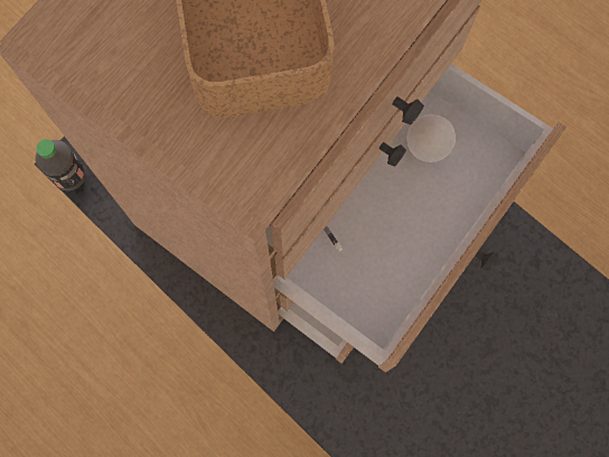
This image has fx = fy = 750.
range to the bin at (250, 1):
2.4ft
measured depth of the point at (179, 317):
6.8ft
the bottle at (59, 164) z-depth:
4.1ft
